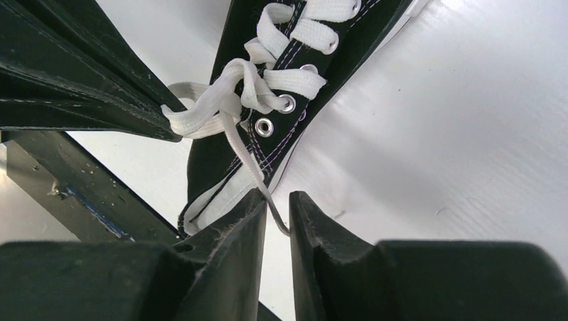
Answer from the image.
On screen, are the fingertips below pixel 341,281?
No
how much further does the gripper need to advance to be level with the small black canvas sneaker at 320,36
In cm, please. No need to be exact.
3
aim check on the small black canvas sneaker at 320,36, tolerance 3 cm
No
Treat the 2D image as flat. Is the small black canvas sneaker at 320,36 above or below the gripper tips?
Above
